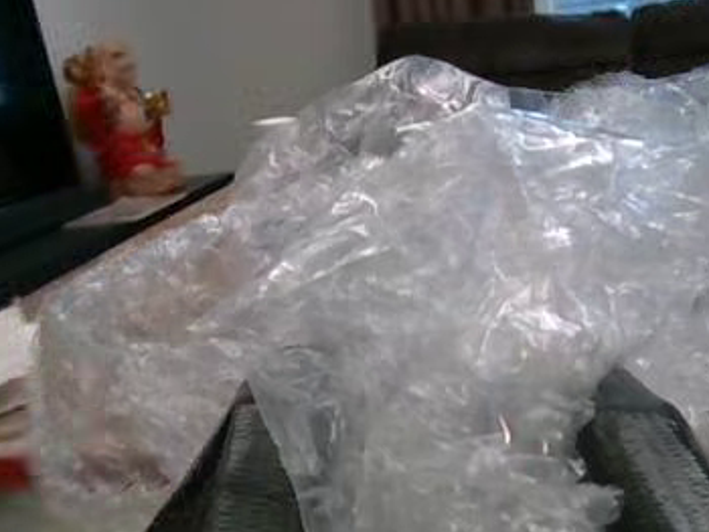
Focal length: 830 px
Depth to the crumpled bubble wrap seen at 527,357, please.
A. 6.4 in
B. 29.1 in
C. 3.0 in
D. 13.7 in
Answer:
C.
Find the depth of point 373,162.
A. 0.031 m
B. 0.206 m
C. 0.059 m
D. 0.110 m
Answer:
D.
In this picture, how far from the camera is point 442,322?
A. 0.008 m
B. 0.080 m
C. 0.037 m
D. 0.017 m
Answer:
B.
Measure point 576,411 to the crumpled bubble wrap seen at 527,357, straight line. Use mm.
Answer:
7 mm.
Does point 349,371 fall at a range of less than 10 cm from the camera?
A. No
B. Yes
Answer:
B.
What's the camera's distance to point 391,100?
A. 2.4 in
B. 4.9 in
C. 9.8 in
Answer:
B.
